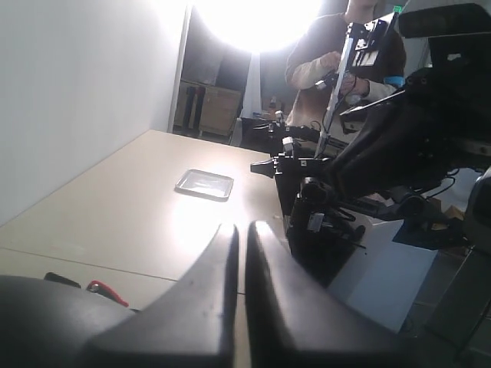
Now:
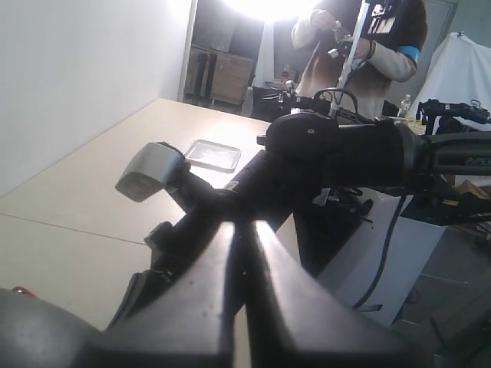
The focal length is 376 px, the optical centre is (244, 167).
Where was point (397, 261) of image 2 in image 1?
[392, 286]
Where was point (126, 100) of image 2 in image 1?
[119, 132]
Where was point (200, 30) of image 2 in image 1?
[188, 65]
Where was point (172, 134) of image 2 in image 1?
[164, 164]
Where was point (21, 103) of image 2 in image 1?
[19, 136]
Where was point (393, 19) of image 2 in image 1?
[376, 52]
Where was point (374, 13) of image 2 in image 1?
[357, 47]
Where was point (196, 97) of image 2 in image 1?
[185, 129]
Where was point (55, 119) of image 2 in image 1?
[51, 151]
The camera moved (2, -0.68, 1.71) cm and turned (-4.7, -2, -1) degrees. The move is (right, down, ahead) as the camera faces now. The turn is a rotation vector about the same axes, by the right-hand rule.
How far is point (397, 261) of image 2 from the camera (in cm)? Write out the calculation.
In image 1: (392, 286)
Lens distortion: small
With the camera's turn undone = (392, 286) rotated by (4.7, 2, 1) degrees = (402, 257)
Parallax in x = 402 − 397 = 5 px, too small to triangulate
Depth ≈ 104.6 cm
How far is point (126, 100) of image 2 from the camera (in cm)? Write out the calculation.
In image 1: (119, 132)
Lens distortion: small
With the camera's turn undone = (119, 132) rotated by (4.7, 2, 1) degrees = (133, 99)
Parallax in x = 133 − 126 = 7 px, too small to triangulate
Depth ≈ 131.4 cm
